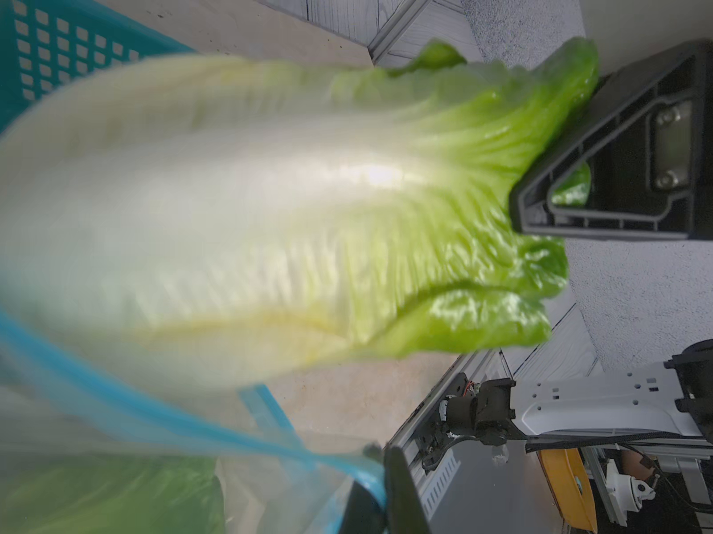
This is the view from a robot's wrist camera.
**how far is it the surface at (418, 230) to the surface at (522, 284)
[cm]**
4.5

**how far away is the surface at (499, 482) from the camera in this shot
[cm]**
59.2

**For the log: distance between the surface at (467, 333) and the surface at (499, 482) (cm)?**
69.8

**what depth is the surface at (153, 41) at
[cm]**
26.6

